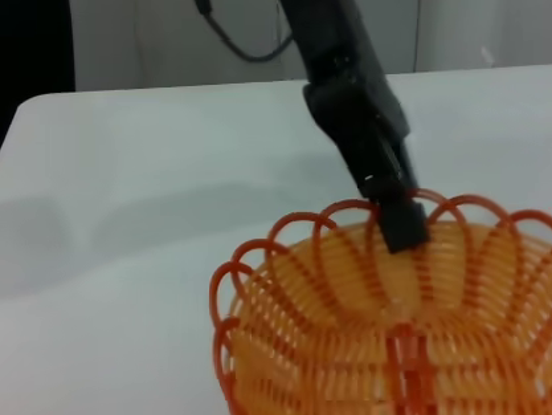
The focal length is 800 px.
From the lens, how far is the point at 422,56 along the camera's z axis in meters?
1.55

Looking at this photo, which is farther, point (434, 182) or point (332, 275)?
point (434, 182)

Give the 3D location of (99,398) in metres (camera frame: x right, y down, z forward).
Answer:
(-0.092, 0.100, 0.420)

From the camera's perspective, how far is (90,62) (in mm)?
1437

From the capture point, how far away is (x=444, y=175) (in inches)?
24.26

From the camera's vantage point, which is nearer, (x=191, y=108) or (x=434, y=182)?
(x=434, y=182)

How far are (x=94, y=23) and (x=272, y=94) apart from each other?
2.468ft

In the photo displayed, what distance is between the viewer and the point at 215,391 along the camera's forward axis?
42.4cm

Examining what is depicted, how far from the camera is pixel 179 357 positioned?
0.45 metres

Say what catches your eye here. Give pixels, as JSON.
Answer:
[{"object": "basket", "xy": [428, 390]}]

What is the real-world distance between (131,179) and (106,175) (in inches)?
0.80

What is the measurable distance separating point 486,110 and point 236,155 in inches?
9.23

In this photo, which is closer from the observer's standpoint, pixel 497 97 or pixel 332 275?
pixel 332 275

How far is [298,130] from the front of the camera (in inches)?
26.87

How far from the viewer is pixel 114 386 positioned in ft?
1.40

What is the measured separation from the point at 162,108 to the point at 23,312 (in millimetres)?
286

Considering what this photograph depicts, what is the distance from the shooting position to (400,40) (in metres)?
1.61

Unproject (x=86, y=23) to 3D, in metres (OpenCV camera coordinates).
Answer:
(-0.321, -0.312, 1.393)
